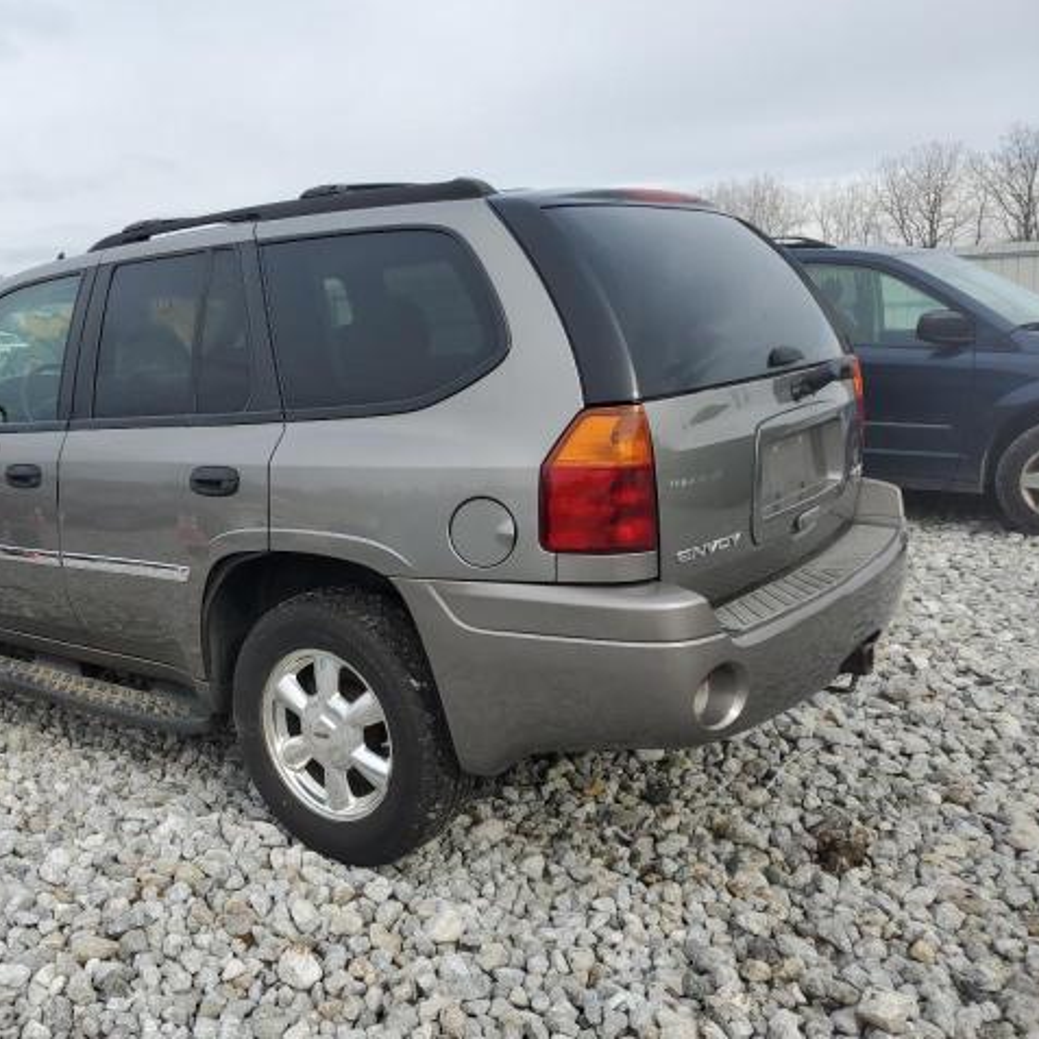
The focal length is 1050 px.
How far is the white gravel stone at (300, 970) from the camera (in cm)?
259.6
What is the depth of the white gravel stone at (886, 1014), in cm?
229.7
